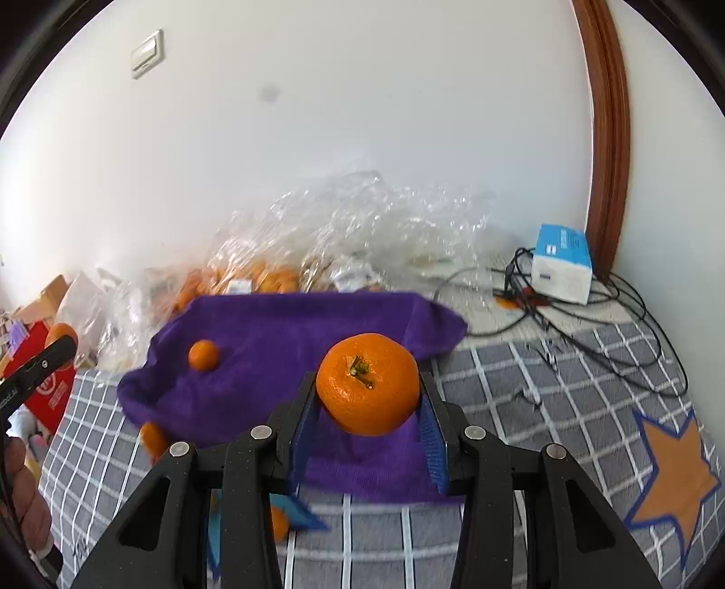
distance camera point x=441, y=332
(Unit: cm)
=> Point x=441, y=332 sits about 28.5 centimetres away.
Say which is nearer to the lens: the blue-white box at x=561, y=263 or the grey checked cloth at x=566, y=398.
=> That's the grey checked cloth.
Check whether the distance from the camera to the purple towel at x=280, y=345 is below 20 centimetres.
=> No.
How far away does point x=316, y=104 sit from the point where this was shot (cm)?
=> It's roughly 32.9 centimetres from the lens.
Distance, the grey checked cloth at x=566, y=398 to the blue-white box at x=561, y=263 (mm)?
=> Roughly 178 millimetres.
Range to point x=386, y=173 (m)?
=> Roughly 0.392 metres.
